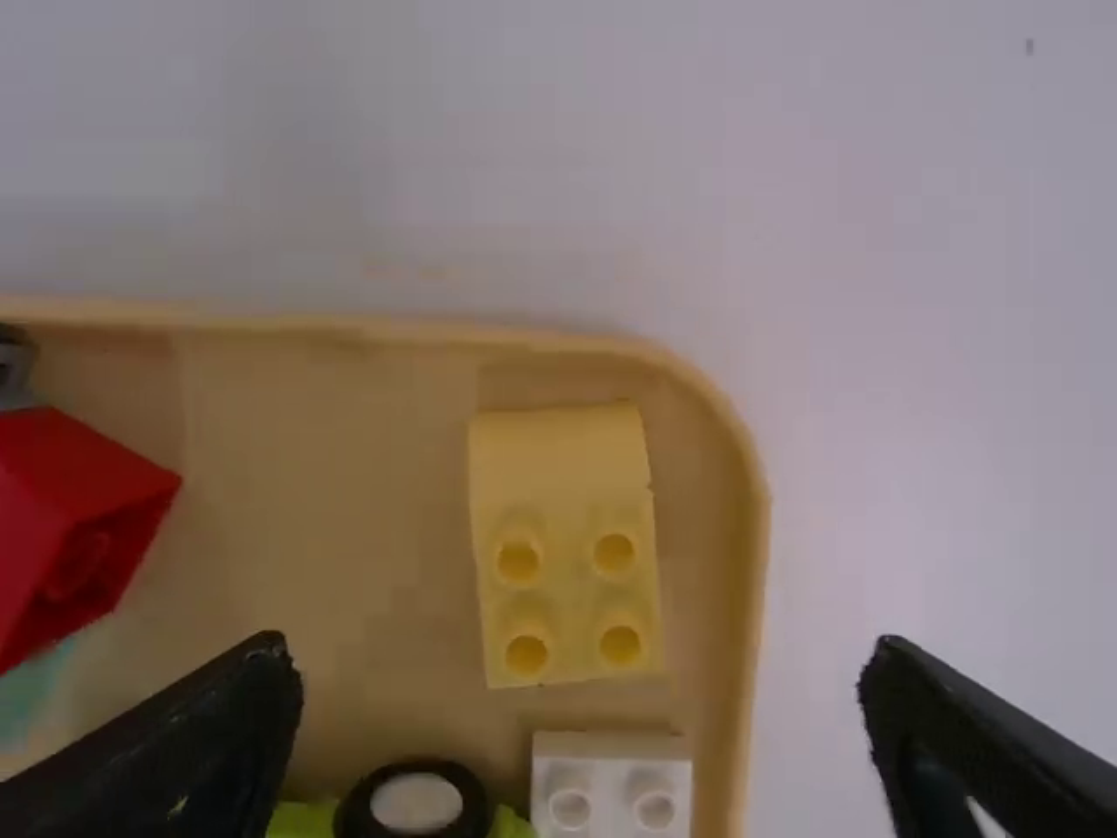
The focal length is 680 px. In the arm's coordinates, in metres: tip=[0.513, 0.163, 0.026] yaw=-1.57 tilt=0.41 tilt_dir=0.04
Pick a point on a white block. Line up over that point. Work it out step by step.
White block: pixel (611, 788)
Spot straight below the gripper: (579, 615)
Offset right in the image: about 0.006 m
Offset up in the image: about -0.039 m
Image right, in the arm's axes = (cos(yaw), sin(yaw)) = (cos(-1.57), sin(-1.57)) = (0.001, -1.000)
Image up, in the arm's axes = (-sin(yaw), cos(yaw)) = (1.000, 0.001)
Move = offset right * image right + offset up * image up = 0.006 * (0.001, -1.000) + (-0.039) * (1.000, 0.001) = (-0.039, -0.006) m
Goal = tip + move = (0.513, 0.163) + (-0.039, -0.006) = (0.474, 0.157) m
Length of the move = sqrt((-0.039)^2 + (-0.006)^2) = 0.039 m
Lined up before moving (within 0.02 m)? 0.039 >= 0.02, so no
